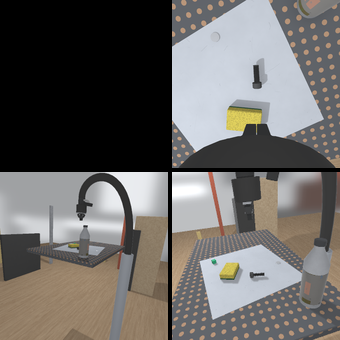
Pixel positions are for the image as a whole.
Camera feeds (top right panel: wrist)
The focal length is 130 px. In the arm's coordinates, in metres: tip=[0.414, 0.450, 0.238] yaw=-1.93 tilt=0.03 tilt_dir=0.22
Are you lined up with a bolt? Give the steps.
Bolt: at (256, 78)
Spot straight below the gripper: (257, 79)
Offset right in the image ≈ -0.004 m
Offset up in the image ≈ 0.005 m
Image right, in the arm's axes = (cos(yaw), sin(yaw)) = (cos(-1.93), sin(-1.93)) = (-0.352, -0.936)
Image up, in the arm's axes = (-sin(yaw), cos(yaw)) = (0.936, -0.352)
Move = offset right × image right + offset up × image up = -0.004 × (-0.352, -0.936) + 0.005 × (0.936, -0.352) = (0.006, 0.002) m
New position = tip + move = (0.414, 0.450) + (0.006, 0.002) = (0.420, 0.452) m
Distance to move = √(0.006² + 0.002²) = 0.006 m
Lined up (within 0.02 m)? 0.006 < 0.02, so yes
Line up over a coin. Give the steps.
Coin: at (215, 37)
Spot straight below the gripper: (257, 79)
Offset right in the image ≈ -0.110 m
Offset up in the image ≈ 0.108 m
Image right, in the arm's axes = (cos(yaw), sin(yaw)) = (cos(-1.93), sin(-1.93)) = (-0.352, -0.936)
Image up, in the arm's axes = (-sin(yaw), cos(yaw)) = (0.936, -0.352)
Move = offset right × image right + offset up × image up = -0.110 × (-0.352, -0.936) + 0.108 × (0.936, -0.352) = (0.140, 0.065) m
New position = tip + move = (0.414, 0.450) + (0.140, 0.065) = (0.554, 0.515) m
Distance to move = √(0.140² + 0.065²) = 0.154 m
Lined up to begin with (within 0.02 m)? 0.154 ≥ 0.02, so no
